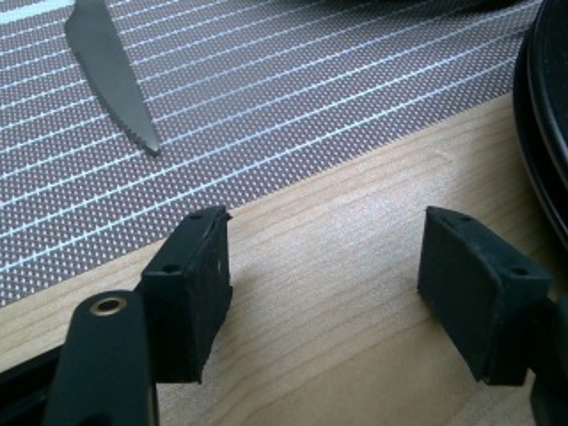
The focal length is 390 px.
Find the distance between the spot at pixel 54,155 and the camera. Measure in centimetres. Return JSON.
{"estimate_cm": 14.0}
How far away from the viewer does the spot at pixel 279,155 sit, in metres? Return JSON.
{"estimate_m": 0.133}
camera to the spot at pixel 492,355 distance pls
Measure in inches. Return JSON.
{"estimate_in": 2.6}
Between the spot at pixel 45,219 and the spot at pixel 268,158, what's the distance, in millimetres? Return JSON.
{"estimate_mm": 76}
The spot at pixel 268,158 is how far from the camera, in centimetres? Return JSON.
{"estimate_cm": 13.3}
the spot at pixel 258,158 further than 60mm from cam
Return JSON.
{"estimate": true}
